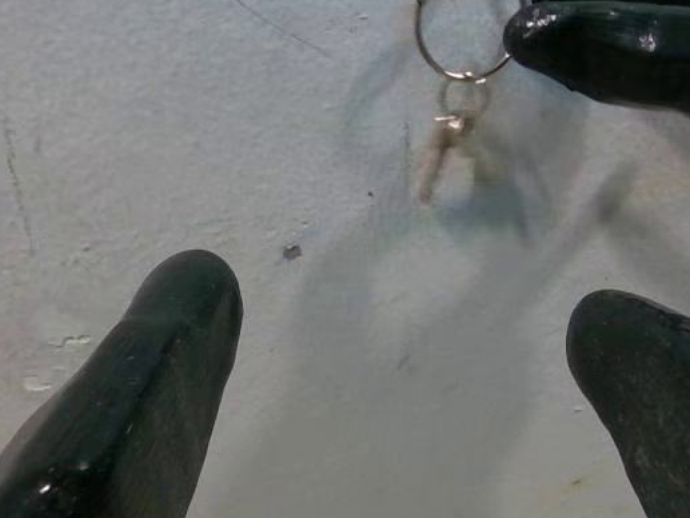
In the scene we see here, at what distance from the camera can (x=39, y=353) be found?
25.9 cm

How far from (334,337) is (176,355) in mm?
194

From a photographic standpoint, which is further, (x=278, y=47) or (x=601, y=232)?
(x=601, y=232)

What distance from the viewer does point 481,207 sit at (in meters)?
0.239

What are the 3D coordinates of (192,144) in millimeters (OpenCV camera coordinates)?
(-61, -46, 222)

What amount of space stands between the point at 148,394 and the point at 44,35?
0.188m

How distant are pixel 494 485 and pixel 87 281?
24.7 cm

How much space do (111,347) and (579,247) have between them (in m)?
0.227

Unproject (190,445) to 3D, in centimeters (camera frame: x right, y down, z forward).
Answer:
(-2.2, 2.7, 7.8)

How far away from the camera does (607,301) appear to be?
0.316 feet

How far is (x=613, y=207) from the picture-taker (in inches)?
9.51

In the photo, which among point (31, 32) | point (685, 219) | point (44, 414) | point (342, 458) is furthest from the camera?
point (342, 458)

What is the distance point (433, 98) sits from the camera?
0.714 ft

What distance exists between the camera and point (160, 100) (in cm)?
21.4

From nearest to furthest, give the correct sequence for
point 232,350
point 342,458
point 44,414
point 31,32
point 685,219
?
point 44,414, point 232,350, point 31,32, point 685,219, point 342,458

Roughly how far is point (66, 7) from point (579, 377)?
207 millimetres

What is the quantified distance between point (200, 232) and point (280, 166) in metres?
0.046

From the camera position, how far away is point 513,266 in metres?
0.252

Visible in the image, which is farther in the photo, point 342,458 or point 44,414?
point 342,458

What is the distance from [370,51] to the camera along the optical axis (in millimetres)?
210

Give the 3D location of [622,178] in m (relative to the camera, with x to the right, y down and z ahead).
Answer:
(0.124, -0.036, 0.236)

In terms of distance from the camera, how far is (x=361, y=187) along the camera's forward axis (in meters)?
0.233
